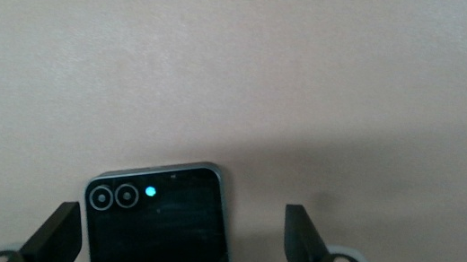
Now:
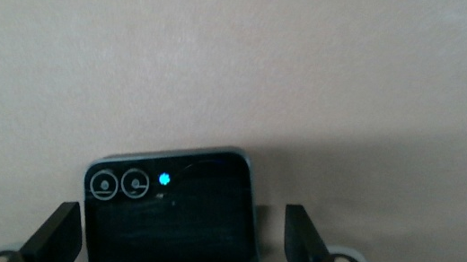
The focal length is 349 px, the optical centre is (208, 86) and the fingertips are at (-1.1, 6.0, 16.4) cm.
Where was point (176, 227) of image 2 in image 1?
[162, 230]
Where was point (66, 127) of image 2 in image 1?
[66, 149]
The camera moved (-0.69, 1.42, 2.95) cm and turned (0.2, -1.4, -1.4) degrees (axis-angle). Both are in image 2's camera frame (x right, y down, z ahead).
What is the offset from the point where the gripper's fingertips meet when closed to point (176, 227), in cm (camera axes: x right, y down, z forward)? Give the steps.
Match in image 1: (162, 230)
Lens distortion: small
Without the rotation = (162, 230) rotated by (-0.2, 1.4, 1.4) degrees = (167, 230)
Parallax in x = 167 - 176 = -9 px, too small to triangulate
Depth ≈ 14.0 cm
Right of the camera = (x - centre x) * depth / focal length = (176 - 208) * 14.0 / 349 = -1.3 cm
Down from the camera = (y - centre y) * depth / focal length = (227 - 86) * 14.0 / 349 = 5.7 cm
From the fingertips = (right, down, depth) - fingertips = (-1.3, 5.7, 14.0) - (-1.1, 6.0, 16.4) = (-0.2, -0.3, -2.4) cm
Between the fingers? yes
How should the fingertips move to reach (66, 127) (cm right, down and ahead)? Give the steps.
Match in image 1: (66, 149)
Lens distortion: small
Without the rotation = (66, 149) rotated by (-0.2, 1.4, 1.4) degrees = (74, 146)
Parallax in y = 146 - 127 = 19 px
Pixels from centre = 146 - 86 = 60 px
Depth = (focal length * move down - pixels from centre * move ahead) / parallax = (349 * 1.42 - 60 * 2.95) / 19 = (495.58 - 177) / 19 = 318.58 / 19 = 16.8 cm
Right of the camera = (x - centre x) * depth / focal length = (66 - 208) * 16.8 / 349 = -6.8 cm
Down from the camera = (y - centre y) * depth / focal length = (127 - 86) * 16.8 / 349 = 2.0 cm
From the fingertips = (right, down, depth) - fingertips = (-6.8, 2.0, 16.8) - (-1.1, 6.0, 16.4) = (-5.7, -4.0, 0.4) cm
Between the fingers? no
